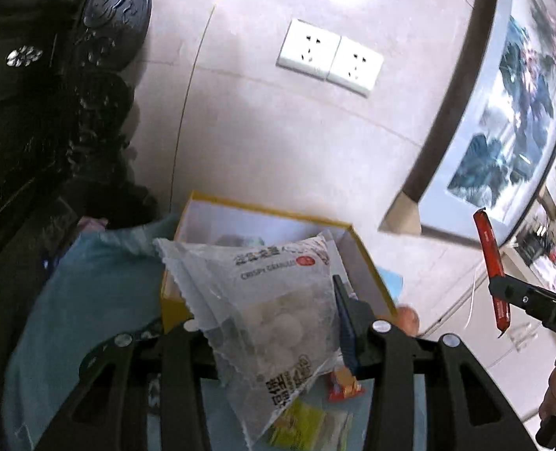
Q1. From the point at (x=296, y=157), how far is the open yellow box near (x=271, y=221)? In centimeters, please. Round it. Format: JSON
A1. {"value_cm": 13}

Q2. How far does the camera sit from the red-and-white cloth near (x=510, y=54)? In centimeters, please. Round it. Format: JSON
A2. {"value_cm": null}

